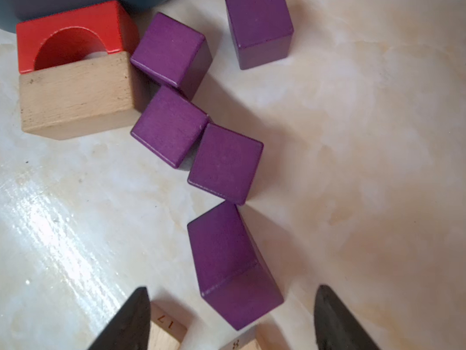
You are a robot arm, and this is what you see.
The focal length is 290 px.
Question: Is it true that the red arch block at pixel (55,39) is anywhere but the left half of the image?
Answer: no

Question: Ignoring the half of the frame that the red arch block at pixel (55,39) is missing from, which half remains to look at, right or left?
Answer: left

